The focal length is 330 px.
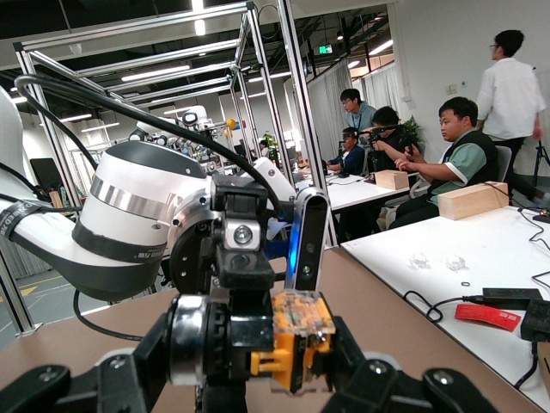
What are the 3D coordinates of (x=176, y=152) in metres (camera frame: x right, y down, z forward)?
(-0.094, -0.052, 0.310)

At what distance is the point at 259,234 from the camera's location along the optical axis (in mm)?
161

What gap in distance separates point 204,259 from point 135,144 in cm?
13.4

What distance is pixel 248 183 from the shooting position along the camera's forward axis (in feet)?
0.644

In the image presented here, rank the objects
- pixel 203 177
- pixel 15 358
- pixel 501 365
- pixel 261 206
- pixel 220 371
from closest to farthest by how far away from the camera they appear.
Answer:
1. pixel 220 371
2. pixel 261 206
3. pixel 203 177
4. pixel 501 365
5. pixel 15 358

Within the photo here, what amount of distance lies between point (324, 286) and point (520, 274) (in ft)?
1.673

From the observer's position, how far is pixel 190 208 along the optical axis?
0.270 meters

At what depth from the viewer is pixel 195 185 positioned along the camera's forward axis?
0.302 meters

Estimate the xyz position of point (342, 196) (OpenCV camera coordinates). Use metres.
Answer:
(0.427, -0.074, 2.175)

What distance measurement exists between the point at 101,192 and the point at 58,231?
0.081 m

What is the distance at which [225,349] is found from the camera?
0.416ft

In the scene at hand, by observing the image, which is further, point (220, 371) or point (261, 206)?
point (261, 206)

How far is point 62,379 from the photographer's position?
10.2 cm

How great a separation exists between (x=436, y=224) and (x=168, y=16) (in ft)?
5.088

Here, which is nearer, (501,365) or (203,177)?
(203,177)

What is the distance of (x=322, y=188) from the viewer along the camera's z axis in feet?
4.145

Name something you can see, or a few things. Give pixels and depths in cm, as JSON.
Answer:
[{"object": "switch", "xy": [297, 339], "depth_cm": 12.2}]

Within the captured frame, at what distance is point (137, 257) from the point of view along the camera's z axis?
322mm
